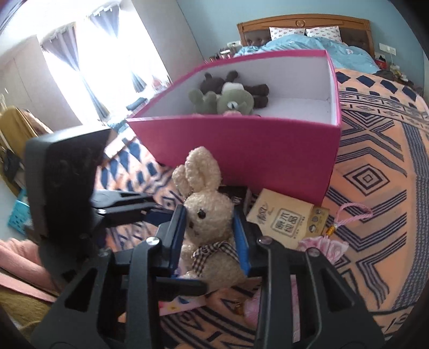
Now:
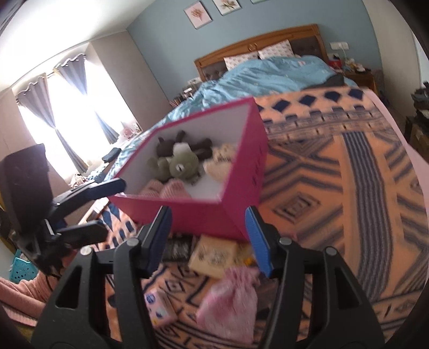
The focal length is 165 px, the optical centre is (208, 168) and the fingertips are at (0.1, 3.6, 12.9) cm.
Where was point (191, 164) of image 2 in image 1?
[247, 105]
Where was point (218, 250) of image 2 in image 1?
[287, 212]
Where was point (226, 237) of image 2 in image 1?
[296, 196]
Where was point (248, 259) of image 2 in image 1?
[331, 229]
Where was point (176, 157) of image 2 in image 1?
[227, 94]
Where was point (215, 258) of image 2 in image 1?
[282, 221]
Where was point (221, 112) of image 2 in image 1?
[288, 58]
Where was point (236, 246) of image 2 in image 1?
[312, 210]
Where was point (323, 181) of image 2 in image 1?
[389, 160]
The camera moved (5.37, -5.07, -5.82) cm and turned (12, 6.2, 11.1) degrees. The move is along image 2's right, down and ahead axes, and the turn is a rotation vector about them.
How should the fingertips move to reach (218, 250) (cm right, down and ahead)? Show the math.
Match in image 1: (287, 212)
Lens distortion: too large to triangulate
Depth ≈ 19.0 cm
Right of the camera ≈ 1.3 cm
Down from the camera ≈ 10.4 cm
From the fingertips = (right, down, depth) − fingertips = (1.3, 10.4, 19.0) − (0.1, 3.6, 12.9) = (1.2, 6.8, 6.1) cm
Would the fingertips close on that exact spot? no
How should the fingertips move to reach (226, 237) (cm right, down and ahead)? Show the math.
Match in image 1: (296, 196)
Lens distortion: too large to triangulate
Depth ≈ 20.4 cm
Right of the camera ≈ 2.4 cm
Down from the camera ≈ 9.2 cm
From the fingertips = (right, down, depth) − fingertips = (2.4, 9.2, 20.4) − (0.1, 3.6, 12.9) = (2.3, 5.6, 7.5) cm
Would the fingertips close on that exact spot? no
